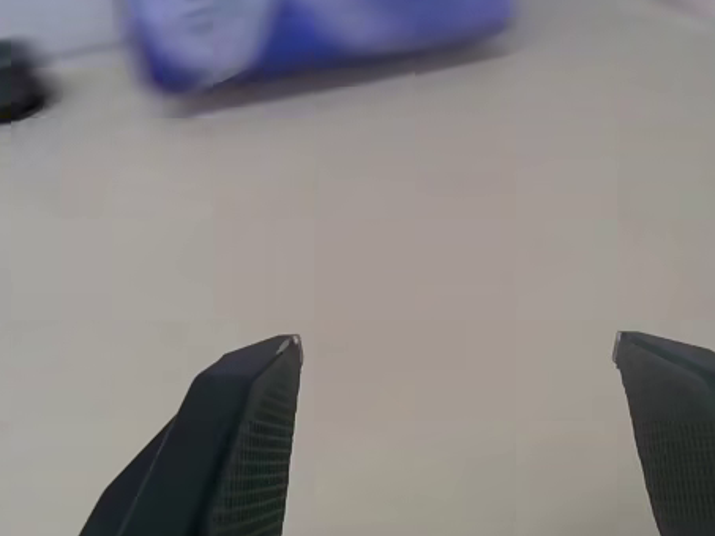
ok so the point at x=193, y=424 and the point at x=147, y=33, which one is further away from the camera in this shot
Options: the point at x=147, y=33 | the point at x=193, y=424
the point at x=147, y=33

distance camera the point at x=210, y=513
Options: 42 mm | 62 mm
62 mm

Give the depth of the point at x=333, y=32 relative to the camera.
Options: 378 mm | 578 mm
378 mm

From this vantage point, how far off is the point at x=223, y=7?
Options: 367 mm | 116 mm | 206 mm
367 mm

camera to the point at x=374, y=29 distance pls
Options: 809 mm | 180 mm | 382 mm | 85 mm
382 mm

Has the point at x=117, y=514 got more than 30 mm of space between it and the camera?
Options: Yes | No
Yes

